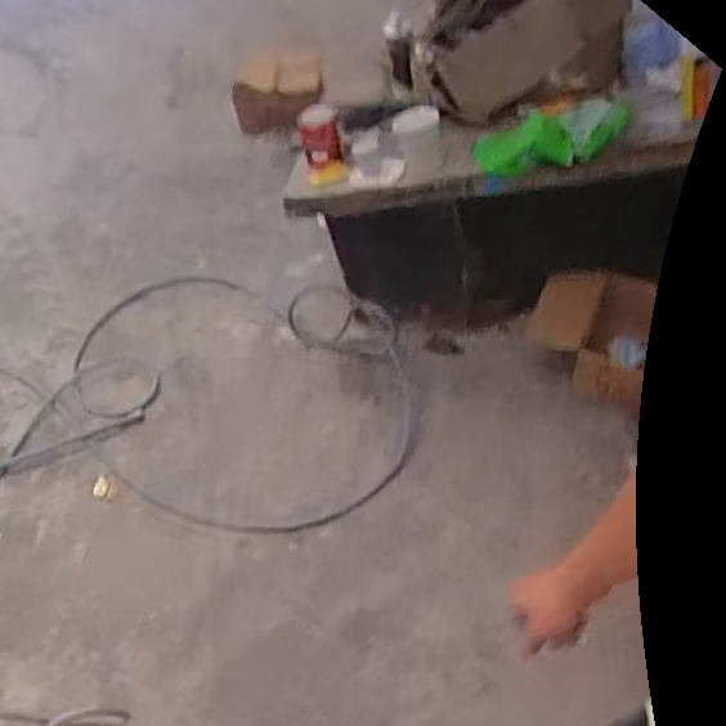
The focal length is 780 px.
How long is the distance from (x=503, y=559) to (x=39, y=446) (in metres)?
1.27

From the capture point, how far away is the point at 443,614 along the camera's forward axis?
5.516 feet

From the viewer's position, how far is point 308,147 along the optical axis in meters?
2.01

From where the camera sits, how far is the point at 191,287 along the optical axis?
2590 millimetres

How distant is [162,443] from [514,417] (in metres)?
0.96

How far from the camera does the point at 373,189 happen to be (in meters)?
1.98

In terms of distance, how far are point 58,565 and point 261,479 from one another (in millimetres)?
515

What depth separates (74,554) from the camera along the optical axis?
185.1cm

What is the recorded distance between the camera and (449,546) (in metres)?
1.81

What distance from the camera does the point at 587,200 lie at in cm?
184.9

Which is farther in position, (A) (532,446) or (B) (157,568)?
(A) (532,446)

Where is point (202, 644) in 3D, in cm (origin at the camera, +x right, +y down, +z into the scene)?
(-35.1, 61.7, 170.7)

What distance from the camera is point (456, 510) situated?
6.262 feet

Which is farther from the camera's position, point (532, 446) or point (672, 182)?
point (532, 446)

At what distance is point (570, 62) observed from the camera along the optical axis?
2.03m

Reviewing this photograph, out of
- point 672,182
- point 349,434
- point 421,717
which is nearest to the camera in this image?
point 421,717

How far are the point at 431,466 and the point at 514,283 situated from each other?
57.6 cm

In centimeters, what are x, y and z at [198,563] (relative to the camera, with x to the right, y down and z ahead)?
(-38.9, 47.5, 184.7)

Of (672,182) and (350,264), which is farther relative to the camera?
(350,264)

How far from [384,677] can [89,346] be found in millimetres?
1301

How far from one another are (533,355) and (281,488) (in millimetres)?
807

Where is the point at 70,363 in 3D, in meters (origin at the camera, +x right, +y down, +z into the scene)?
(-0.859, 0.002, 2.282)

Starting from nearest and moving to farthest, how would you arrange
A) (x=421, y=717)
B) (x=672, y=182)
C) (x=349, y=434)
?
(x=421, y=717) → (x=672, y=182) → (x=349, y=434)
